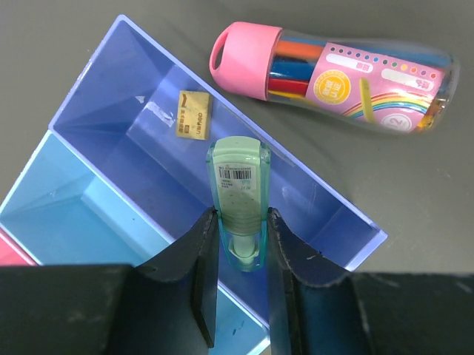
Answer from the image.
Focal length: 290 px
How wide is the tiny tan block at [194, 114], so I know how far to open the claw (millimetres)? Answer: 24 millimetres
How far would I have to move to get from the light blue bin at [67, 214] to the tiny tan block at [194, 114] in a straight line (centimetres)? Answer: 12.5 centimetres
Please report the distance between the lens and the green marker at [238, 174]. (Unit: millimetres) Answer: 124 millimetres
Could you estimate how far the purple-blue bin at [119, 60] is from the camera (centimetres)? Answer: 16.4 centimetres
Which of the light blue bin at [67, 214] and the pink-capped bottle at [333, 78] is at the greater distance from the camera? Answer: the light blue bin
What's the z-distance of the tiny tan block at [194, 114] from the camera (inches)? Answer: 7.8 inches
